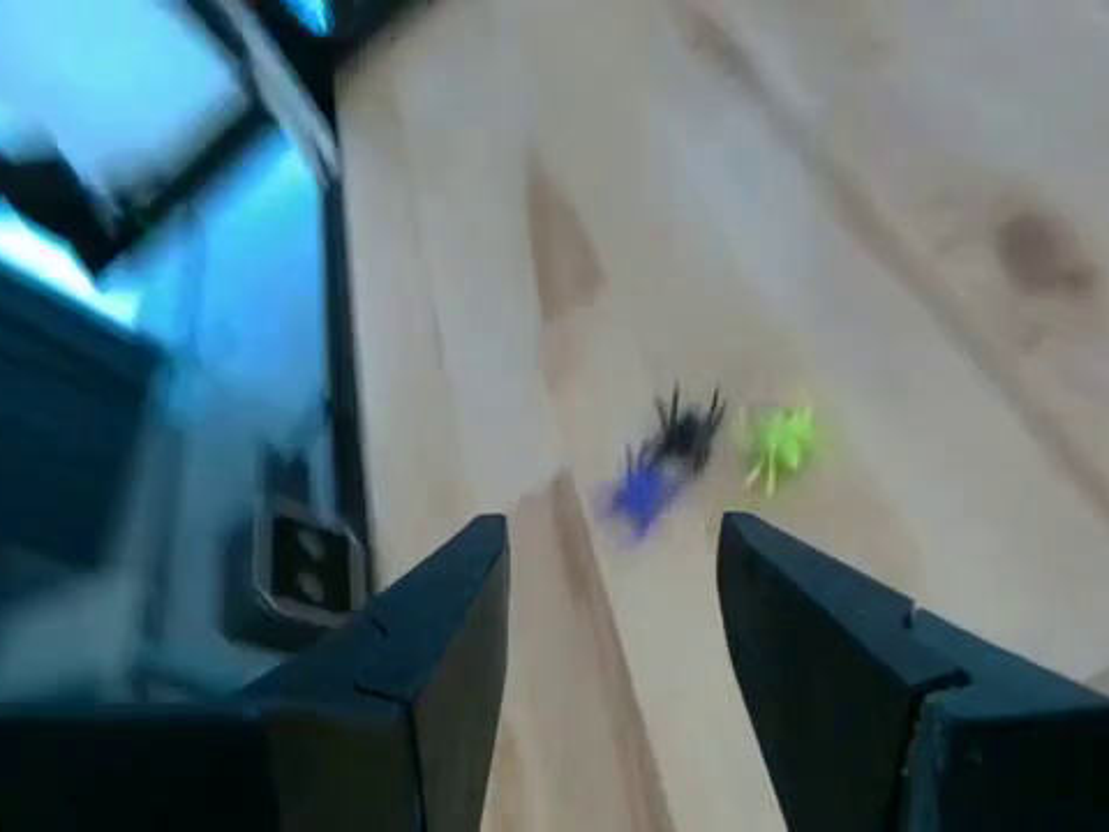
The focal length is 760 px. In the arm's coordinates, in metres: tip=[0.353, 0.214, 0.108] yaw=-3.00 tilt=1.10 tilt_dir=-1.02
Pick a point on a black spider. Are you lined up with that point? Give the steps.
Black spider: at (680, 442)
Going straight down, the gripper lands at: (879, 702)
Gap right in the image: about -0.042 m
Gap up in the image: about 0.088 m
Image right, in the arm's axes = (cos(yaw), sin(yaw)) = (cos(-3.00), sin(-3.00)) = (-0.990, -0.141)
Image up, in the arm's axes = (-sin(yaw), cos(yaw)) = (0.141, -0.990)
Move = gap right * image right + gap up * image up = -0.042 * (-0.990, -0.141) + 0.088 * (0.141, -0.990) = (0.054, -0.081) m
New position = tip + move = (0.353, 0.214) + (0.054, -0.081) = (0.407, 0.133) m
Length of the move = sqrt(0.054^2 + (-0.081)^2) = 0.097 m
Lined up (within 0.02 m)? 0.097 >= 0.02, so no
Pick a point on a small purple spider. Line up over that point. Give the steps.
Small purple spider: at (648, 486)
Going straight down, the gripper lands at: (879, 702)
Gap right in the image: about -0.055 m
Gap up in the image: about 0.076 m
Image right, in the arm's axes = (cos(yaw), sin(yaw)) = (cos(-3.00), sin(-3.00)) = (-0.990, -0.141)
Image up, in the arm's axes = (-sin(yaw), cos(yaw)) = (0.141, -0.990)
Move = gap right * image right + gap up * image up = -0.055 * (-0.990, -0.141) + 0.076 * (0.141, -0.990) = (0.065, -0.067) m
New position = tip + move = (0.353, 0.214) + (0.065, -0.067) = (0.418, 0.147) m
Length of the move = sqrt(0.065^2 + (-0.067)^2) = 0.093 m
Lined up to begin with (within 0.02 m)? 0.093 >= 0.02, so no
